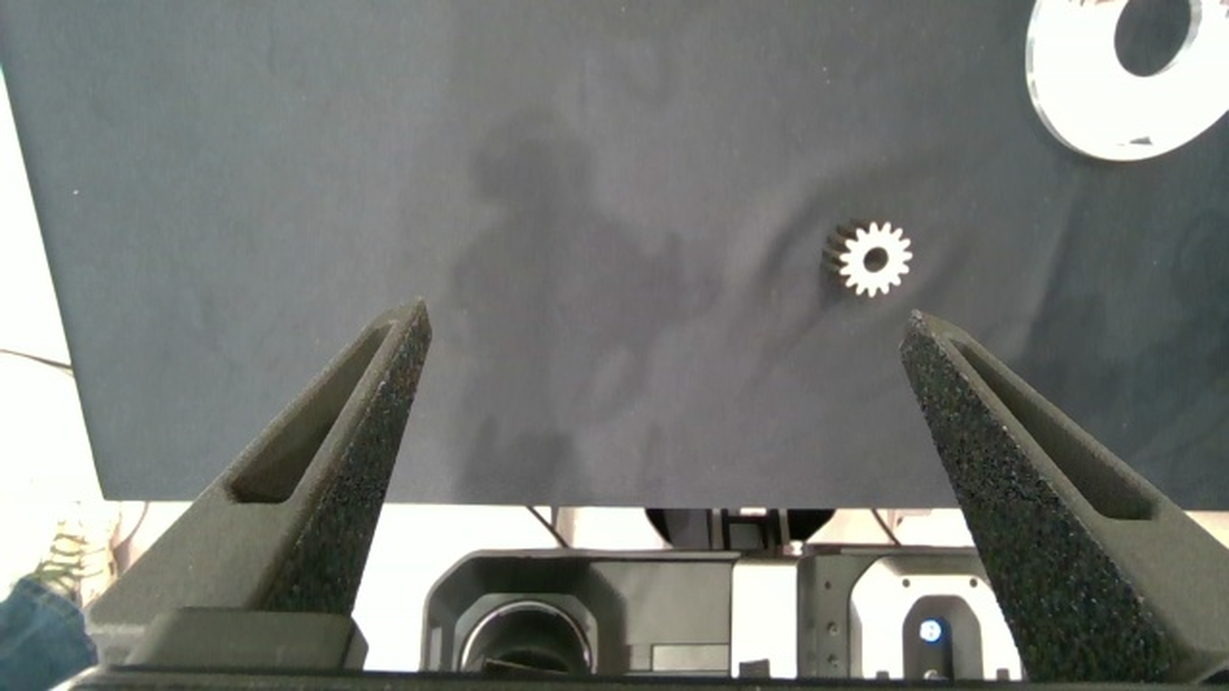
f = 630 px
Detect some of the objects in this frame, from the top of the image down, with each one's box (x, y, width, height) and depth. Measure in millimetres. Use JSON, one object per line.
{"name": "white ring", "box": [1025, 0, 204, 161], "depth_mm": 342}
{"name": "small white gear", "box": [828, 223, 84, 75], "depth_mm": 358}

